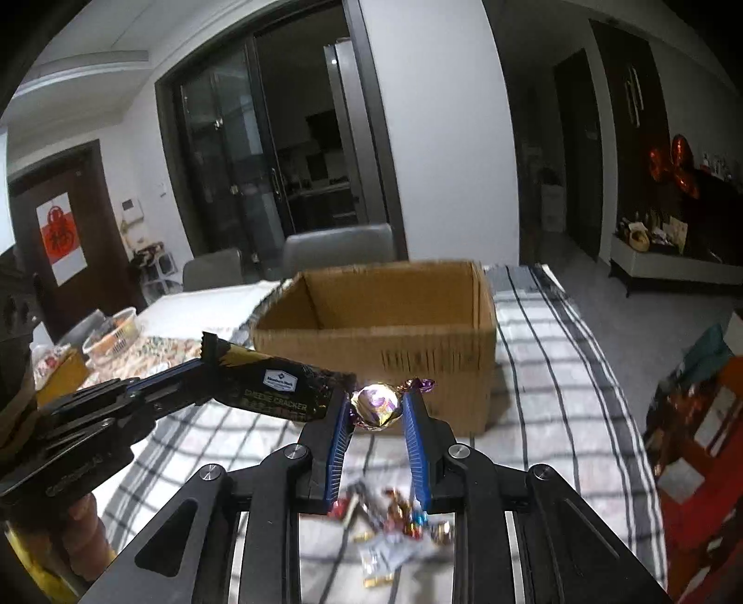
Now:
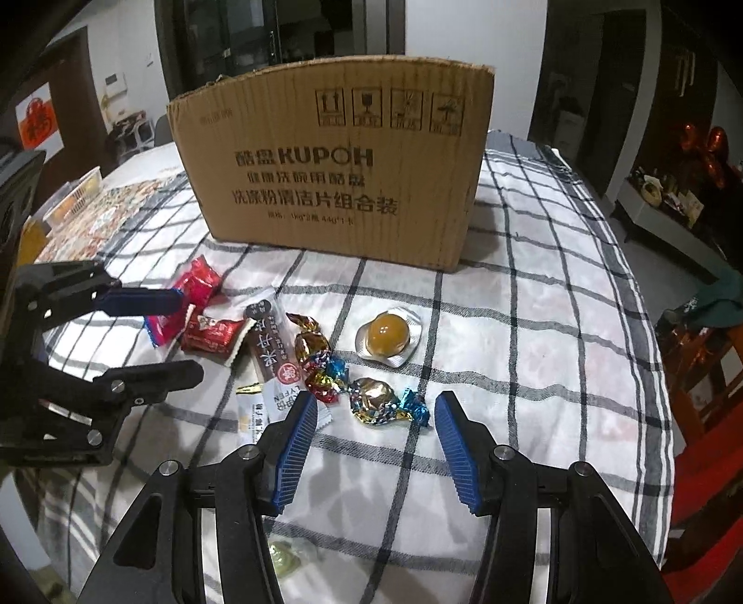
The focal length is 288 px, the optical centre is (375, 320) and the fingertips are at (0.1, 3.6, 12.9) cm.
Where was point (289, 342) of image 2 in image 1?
[384, 508]
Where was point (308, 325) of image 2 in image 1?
[394, 495]
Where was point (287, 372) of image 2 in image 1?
[389, 526]
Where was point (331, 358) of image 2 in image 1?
[414, 514]
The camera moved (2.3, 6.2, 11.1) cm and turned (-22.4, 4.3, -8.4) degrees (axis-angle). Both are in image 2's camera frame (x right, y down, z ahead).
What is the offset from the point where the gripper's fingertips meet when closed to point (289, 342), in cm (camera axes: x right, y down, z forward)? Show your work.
In image 1: (384, 508)
Lens distortion: significant, but it mostly cancels in the depth
Without the rotation = (384, 508) rotated by (22.4, -4.3, 8.4) degrees = (346, 373)
Shift in x = 346 - 289 = 57 px
Pixels from centre = 346 - 375 = -29 px
Depth = (focal length · move right - pixels from centre · move ahead) / shift = (288 · 2.3 - (-29) · 11.1) / 57 = (662.4 - (-321.9)) / 57 = 984.3 / 57 = 17.3 cm
Right of the camera ≈ -5.4 cm
Down from the camera ≈ 1.4 cm
Offset = (right, down, depth) - fingertips = (-5.4, 1.4, 17.3) - (0.1, 3.6, 12.9) = (-5.5, -2.2, 4.4) cm
Between the fingers? no
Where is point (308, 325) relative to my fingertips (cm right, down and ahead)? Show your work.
In image 1: (394, 495)
Lens distortion: significant, but it mostly cancels in the depth
Without the rotation = (394, 495) rotated by (22.4, -4.3, 8.4) degrees = (356, 365)
Shift in x = 356 - 308 = 48 px
Pixels from centre = 356 - 375 = -19 px
Depth = (focal length · move right - pixels from centre · move ahead) / shift = (288 · 2.3 - (-19) · 11.1) / 48 = (662.4 - (-210.9)) / 48 = 873.3 / 48 = 18.2 cm
Right of the camera = (x - centre x) · depth / focal length = (308 - 375) · 18.2 / 288 = -4.2 cm
Down from the camera = (y - centre y) · depth / focal length = (325 - 320) · 18.2 / 288 = 0.3 cm
Offset = (right, down, depth) - fingertips = (-4.2, 0.3, 18.2) - (0.1, 3.6, 12.9) = (-4.3, -3.3, 5.3) cm
Between the fingers? no
